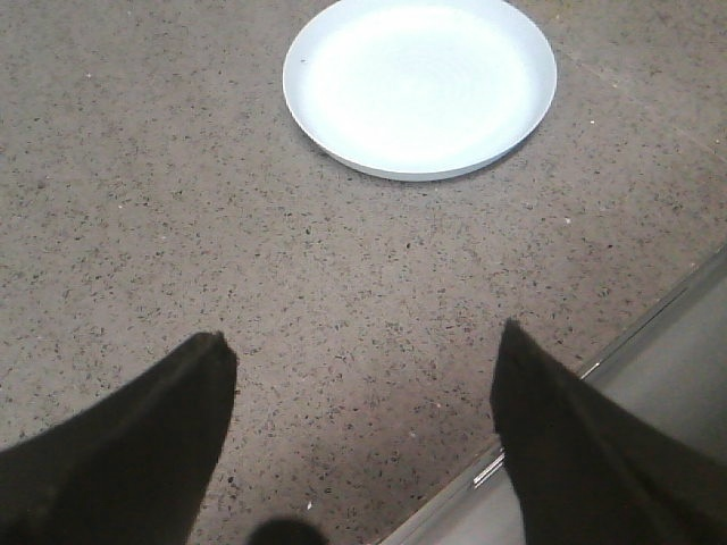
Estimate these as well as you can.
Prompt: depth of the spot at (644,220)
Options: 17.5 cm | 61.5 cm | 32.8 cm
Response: 32.8 cm

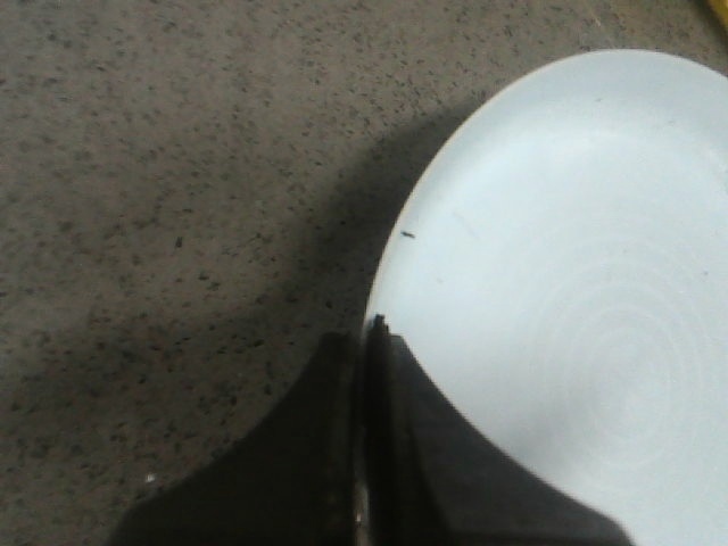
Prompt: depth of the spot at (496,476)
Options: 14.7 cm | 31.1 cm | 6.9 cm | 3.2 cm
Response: 6.9 cm

